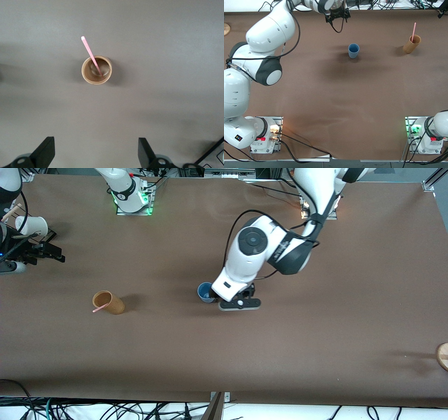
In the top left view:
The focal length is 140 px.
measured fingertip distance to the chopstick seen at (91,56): 252 millimetres
